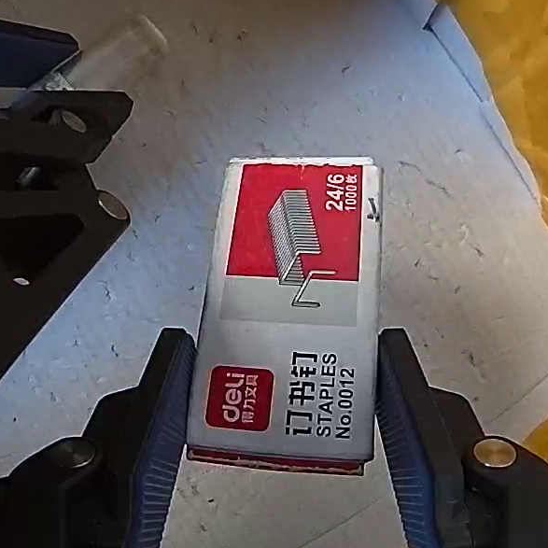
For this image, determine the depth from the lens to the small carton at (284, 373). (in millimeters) 110 millimeters.
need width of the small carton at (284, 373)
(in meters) 0.036 meters.
